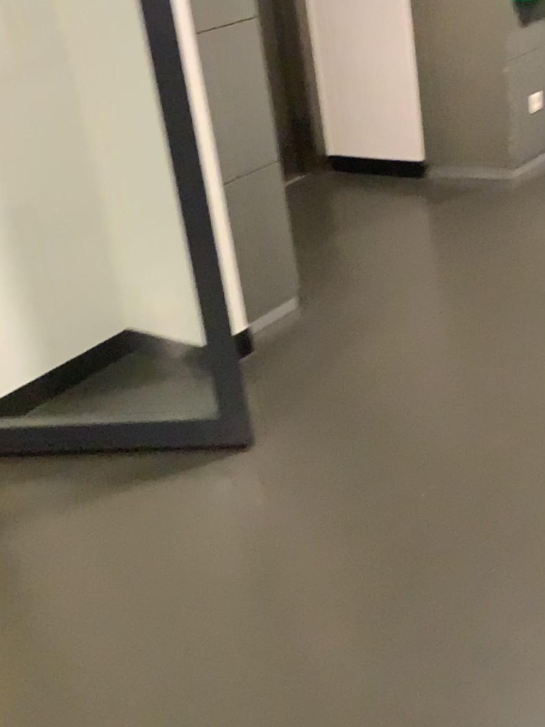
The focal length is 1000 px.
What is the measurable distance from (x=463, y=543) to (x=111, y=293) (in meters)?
1.67

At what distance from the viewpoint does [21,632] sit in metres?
2.33

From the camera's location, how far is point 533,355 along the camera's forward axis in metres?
3.10

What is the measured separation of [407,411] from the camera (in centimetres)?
292

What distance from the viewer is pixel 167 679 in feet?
6.93

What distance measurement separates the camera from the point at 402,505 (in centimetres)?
252

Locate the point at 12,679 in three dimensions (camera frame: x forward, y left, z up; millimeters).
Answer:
(2193, 546, -660)

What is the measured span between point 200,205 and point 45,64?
0.87m

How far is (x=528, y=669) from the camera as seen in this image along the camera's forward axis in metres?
1.97

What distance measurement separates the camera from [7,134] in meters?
3.13

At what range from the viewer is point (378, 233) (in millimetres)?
4365

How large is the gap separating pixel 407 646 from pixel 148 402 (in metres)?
1.43

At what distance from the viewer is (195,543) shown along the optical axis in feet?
8.29

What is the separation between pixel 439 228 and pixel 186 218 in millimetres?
1840

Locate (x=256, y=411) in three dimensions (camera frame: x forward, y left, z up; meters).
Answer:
(3.07, 0.05, -0.14)

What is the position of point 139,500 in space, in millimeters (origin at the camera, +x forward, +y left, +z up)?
(2739, 356, -365)

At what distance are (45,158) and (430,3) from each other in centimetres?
236
